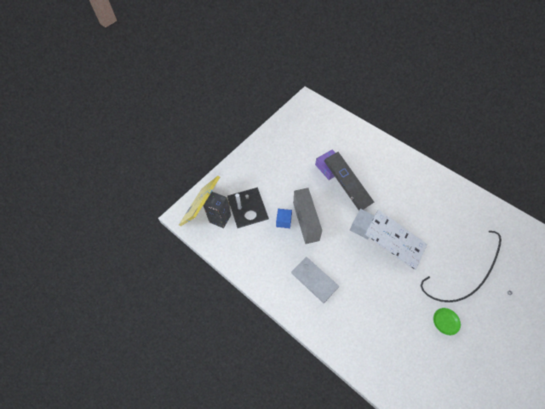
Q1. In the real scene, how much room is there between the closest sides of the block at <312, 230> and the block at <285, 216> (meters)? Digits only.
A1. 0.013

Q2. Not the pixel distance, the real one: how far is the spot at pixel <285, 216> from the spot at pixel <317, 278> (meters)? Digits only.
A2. 0.171

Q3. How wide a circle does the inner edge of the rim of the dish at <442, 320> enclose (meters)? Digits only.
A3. 0.058

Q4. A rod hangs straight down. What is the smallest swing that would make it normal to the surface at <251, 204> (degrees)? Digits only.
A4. 1

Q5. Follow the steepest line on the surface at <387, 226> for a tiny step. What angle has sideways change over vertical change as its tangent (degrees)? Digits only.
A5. 72

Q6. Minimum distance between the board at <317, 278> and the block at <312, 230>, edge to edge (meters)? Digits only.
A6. 0.038

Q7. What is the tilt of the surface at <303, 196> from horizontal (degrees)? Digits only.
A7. 0

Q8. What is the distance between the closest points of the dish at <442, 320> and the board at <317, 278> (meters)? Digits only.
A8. 0.216

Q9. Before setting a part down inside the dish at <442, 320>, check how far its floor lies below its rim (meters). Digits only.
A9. 0.007

